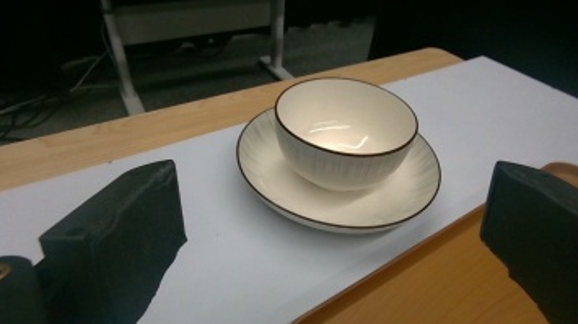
sensor-to-bowl distance (millimeters) = 346
the bowl_width (millimeters) = 112
